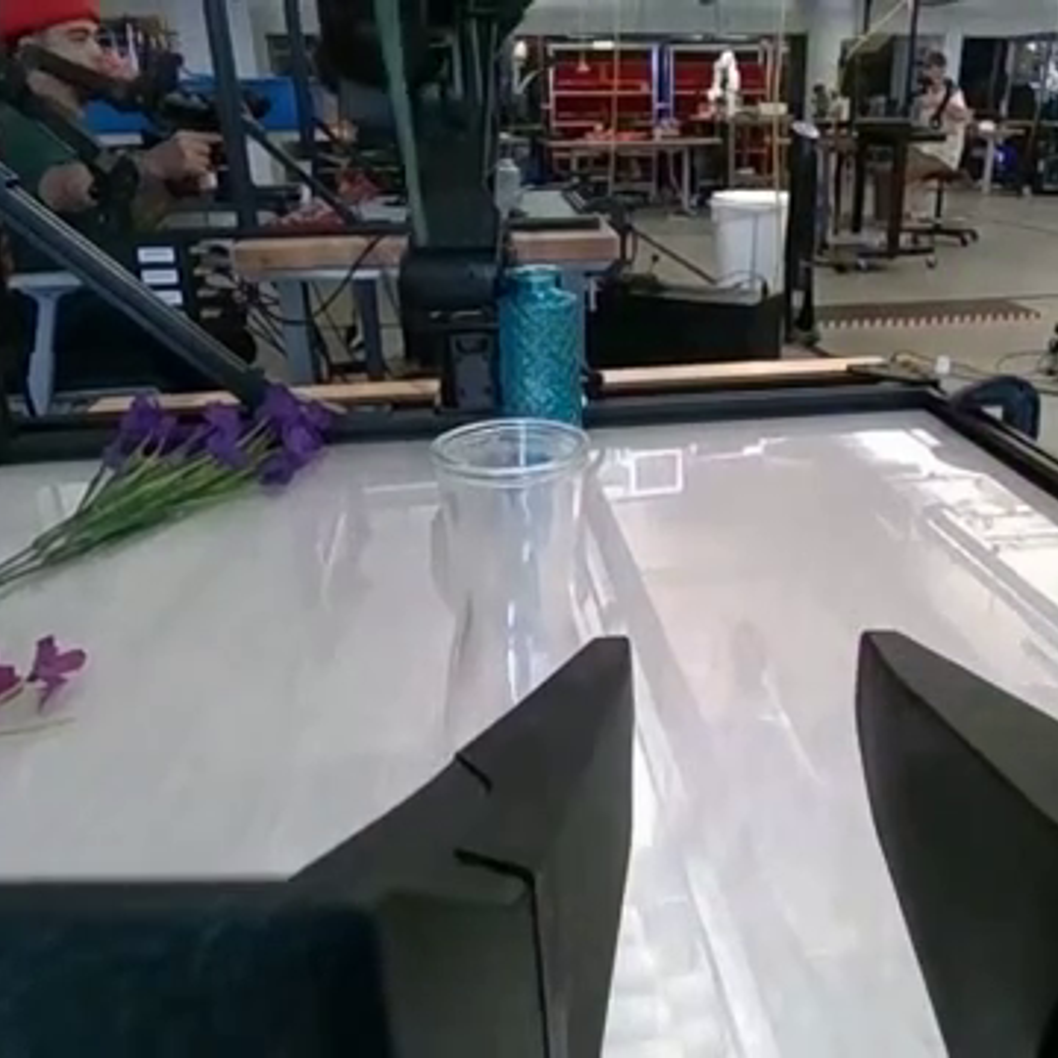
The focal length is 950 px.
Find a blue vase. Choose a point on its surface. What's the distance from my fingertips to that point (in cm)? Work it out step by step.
Where the fingertips would meet: at (729, 687), depth ≈ 10.9 cm
Blue vase: at (539, 310), depth ≈ 67.2 cm
Ahead = object depth − fingertip depth = 67.2 − 10.9 = 56.3 cm
Right of the fingertips ≈ -8.0 cm
Down from the fingertips ≈ -17.1 cm
Total distance = √(ahead² + right² + down²) = √(56.3² + (-8.0)² + (-17.1)²) = 59.4 cm
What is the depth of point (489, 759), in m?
0.073
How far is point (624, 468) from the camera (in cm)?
67.1
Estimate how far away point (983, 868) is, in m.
0.075
